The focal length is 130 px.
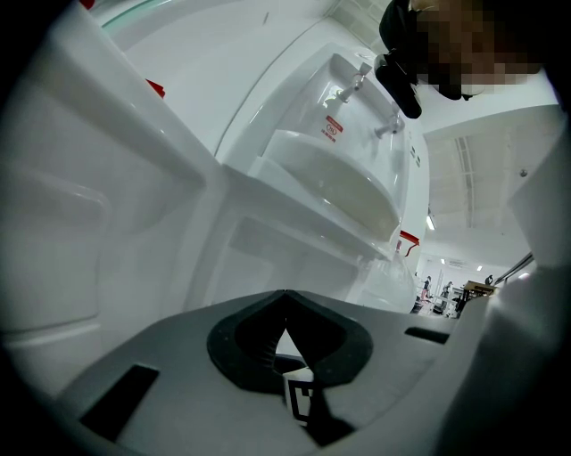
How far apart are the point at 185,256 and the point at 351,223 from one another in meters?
0.184

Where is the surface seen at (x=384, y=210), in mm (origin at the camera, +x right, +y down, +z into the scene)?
(120, -19, 138)

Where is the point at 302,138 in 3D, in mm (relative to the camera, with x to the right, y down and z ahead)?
(16, -80, 108)

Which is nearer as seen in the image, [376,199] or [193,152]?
[193,152]

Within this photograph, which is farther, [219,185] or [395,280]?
[395,280]

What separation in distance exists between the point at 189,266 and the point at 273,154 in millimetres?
144

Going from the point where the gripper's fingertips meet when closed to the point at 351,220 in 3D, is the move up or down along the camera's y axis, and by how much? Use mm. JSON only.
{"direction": "up", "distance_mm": 60}

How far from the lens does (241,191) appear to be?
144 mm

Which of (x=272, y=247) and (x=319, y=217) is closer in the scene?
(x=319, y=217)

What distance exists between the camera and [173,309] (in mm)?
113

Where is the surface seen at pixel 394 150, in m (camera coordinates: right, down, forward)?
(0.252, -0.173, 0.231)

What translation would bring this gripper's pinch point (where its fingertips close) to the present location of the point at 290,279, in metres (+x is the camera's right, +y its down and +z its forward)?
(0.001, 0.023, 0.077)

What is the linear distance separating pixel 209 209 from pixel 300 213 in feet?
0.316

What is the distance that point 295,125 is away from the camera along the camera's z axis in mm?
148

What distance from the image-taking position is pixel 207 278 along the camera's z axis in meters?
0.144

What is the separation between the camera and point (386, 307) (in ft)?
1.008

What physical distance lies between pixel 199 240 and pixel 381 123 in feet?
1.377

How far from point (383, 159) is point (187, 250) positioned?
353mm

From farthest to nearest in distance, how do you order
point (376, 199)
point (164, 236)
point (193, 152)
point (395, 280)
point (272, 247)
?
1. point (395, 280)
2. point (272, 247)
3. point (376, 199)
4. point (164, 236)
5. point (193, 152)

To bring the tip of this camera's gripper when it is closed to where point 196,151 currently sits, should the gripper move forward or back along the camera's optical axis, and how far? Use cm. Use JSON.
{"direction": "back", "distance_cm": 3.4}

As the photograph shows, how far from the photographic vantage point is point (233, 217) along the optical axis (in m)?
0.147

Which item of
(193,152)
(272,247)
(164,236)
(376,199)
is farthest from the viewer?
(272,247)

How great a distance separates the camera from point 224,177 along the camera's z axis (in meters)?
0.116

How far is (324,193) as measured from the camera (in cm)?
13.0

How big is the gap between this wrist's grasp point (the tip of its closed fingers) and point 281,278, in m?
0.076

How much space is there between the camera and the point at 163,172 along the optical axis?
0.081 meters

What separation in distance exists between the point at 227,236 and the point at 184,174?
0.082 metres
